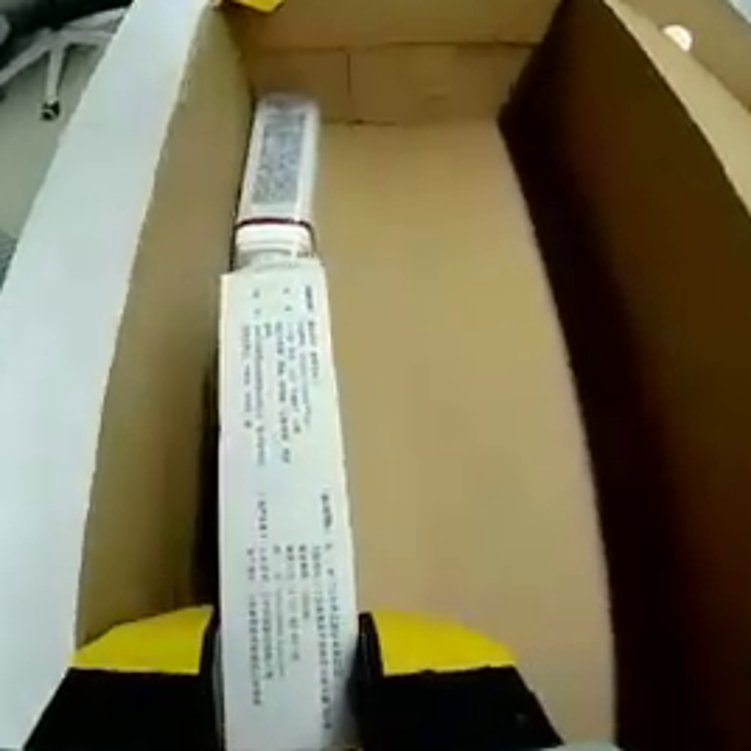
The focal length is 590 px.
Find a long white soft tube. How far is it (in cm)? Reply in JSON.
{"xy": [278, 169], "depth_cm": 22.1}
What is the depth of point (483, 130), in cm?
26.2
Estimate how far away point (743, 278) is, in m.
0.12
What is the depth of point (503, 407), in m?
0.19
